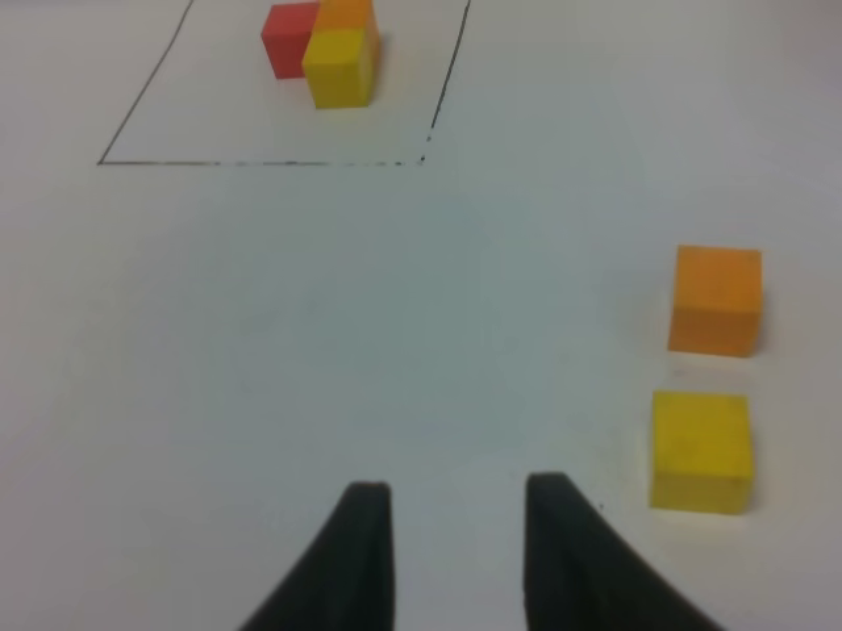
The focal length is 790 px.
From the fingertips, the distance to the orange block at [717, 300] comes to 0.308m.
